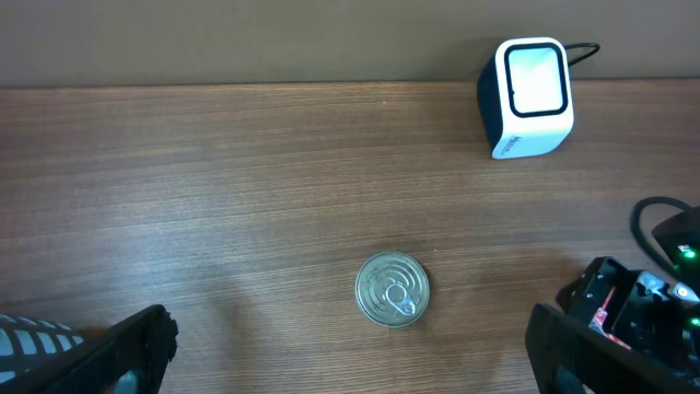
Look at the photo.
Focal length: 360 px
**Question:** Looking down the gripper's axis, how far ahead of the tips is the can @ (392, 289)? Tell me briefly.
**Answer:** Around 0.211 meters to go.

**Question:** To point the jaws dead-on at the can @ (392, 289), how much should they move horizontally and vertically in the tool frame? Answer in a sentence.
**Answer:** Move 0.042 meters right and 0.170 meters down.

